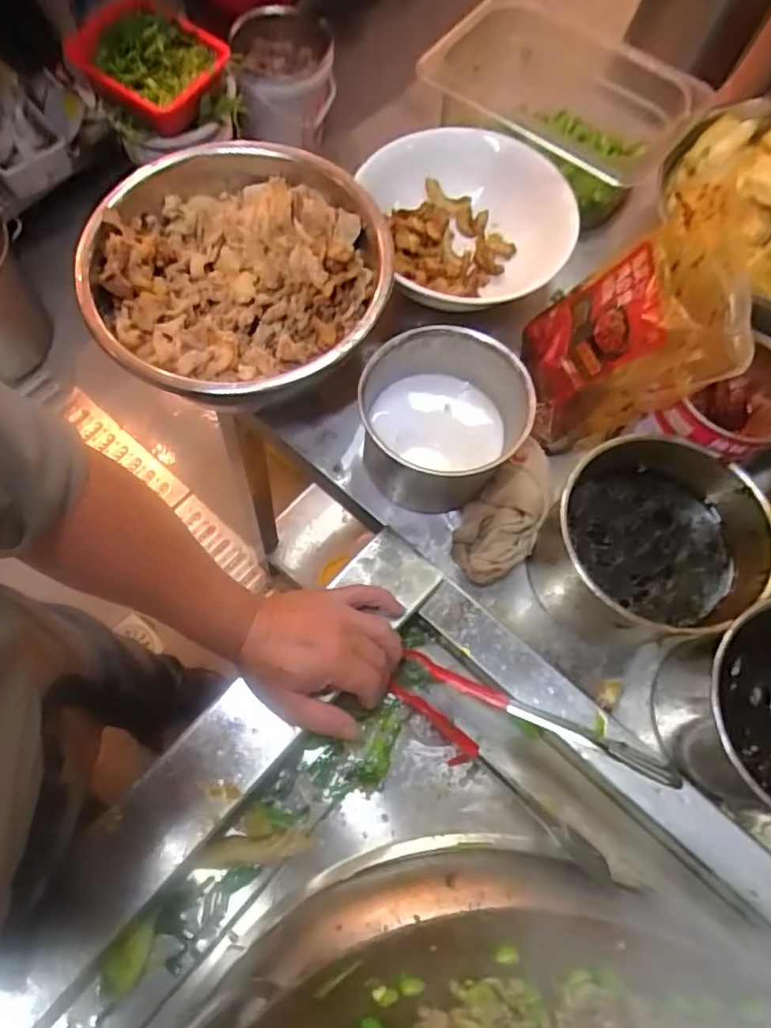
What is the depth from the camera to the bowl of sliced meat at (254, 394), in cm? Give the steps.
Edges: (72, 278), (395, 278)
Real size across the line of sight ≈ 28.6 cm
Size in the image = 395 - 72 = 323 px
Focal length ≈ 620 px
Depth = focal length · real size / size in the image = 620 · 28.6 / 323 = 54.9 cm
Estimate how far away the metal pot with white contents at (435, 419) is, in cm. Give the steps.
Edges: (444, 325), (444, 513)
Real size across the line of sight ≈ 16.7 cm
Size in the image = 513 - 325 = 188 px
Depth = focal length · real size / size in the image = 620 · 16.7 / 188 = 55.1 cm
